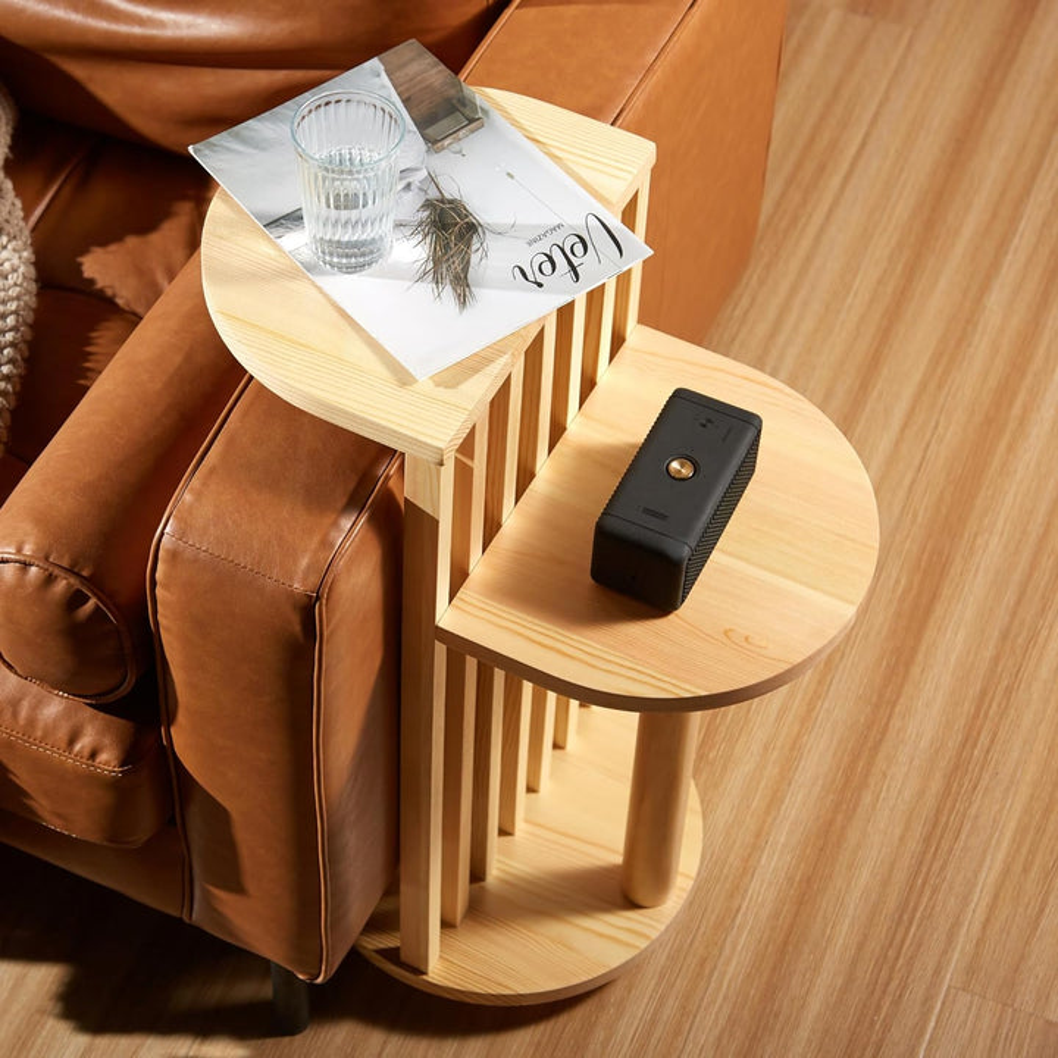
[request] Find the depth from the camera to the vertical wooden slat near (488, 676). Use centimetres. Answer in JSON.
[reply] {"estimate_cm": 207.7}
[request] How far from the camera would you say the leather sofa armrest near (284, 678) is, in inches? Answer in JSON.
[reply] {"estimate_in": 72.1}
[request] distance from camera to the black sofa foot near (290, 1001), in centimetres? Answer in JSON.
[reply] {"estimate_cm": 223.0}
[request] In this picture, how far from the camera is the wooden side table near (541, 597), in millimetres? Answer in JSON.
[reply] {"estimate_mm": 1921}
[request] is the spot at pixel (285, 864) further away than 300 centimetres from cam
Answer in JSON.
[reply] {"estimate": false}
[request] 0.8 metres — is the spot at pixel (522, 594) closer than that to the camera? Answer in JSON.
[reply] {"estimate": false}
